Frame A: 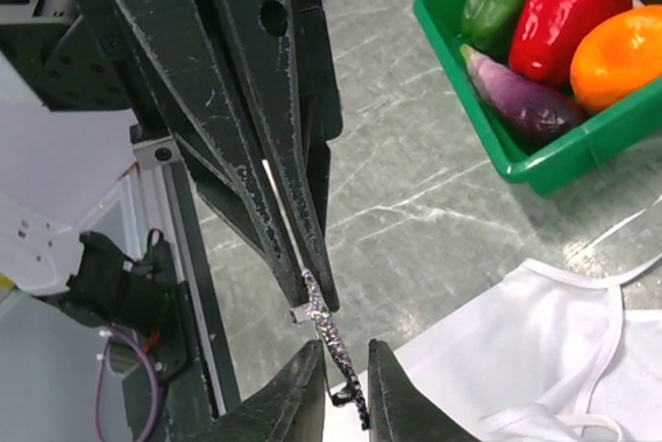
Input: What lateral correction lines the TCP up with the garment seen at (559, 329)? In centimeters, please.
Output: 14.4 centimeters to the right.
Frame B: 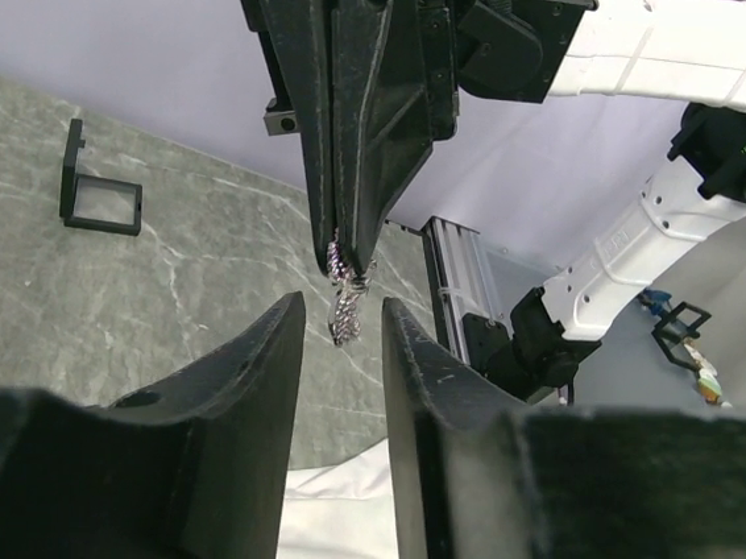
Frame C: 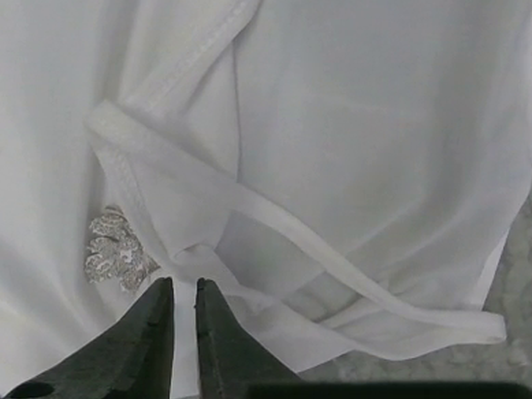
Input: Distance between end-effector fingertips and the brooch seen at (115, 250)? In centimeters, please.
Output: About 4.3 centimeters.
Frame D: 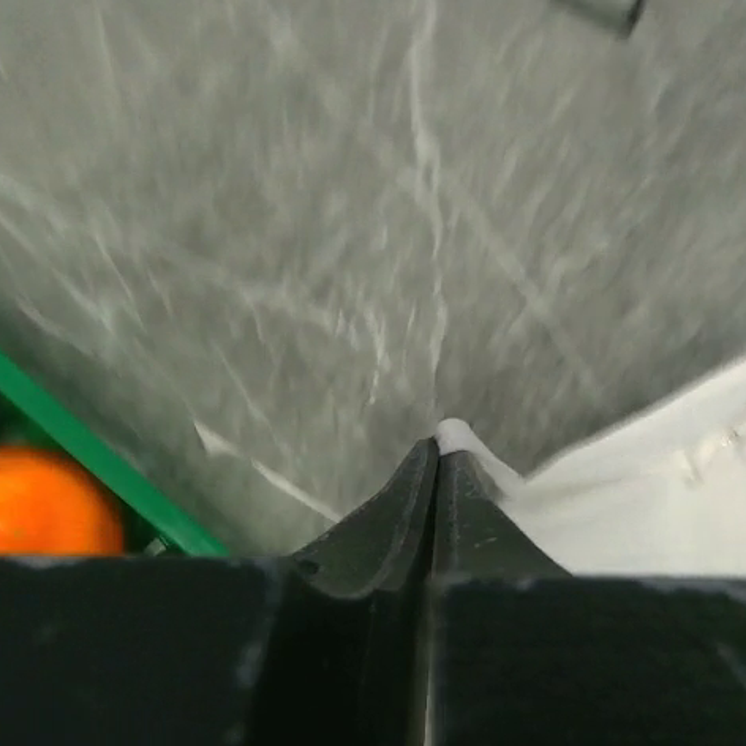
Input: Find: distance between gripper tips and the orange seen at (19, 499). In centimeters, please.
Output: About 21.2 centimeters.
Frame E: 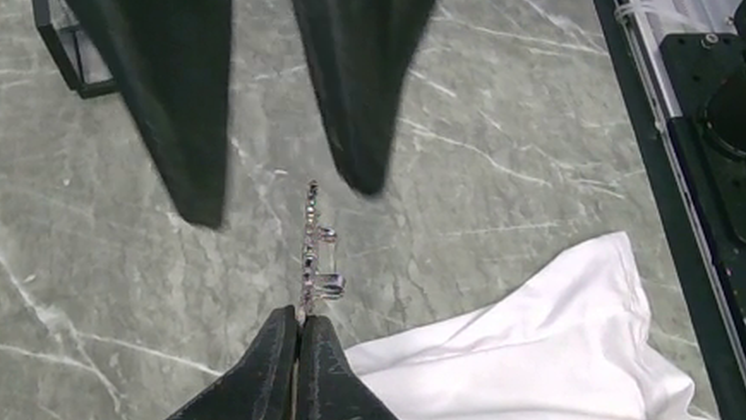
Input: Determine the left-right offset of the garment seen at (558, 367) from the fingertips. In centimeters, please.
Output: 14.7 centimeters to the right.
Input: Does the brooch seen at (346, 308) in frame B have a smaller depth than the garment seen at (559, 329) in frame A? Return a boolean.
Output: True
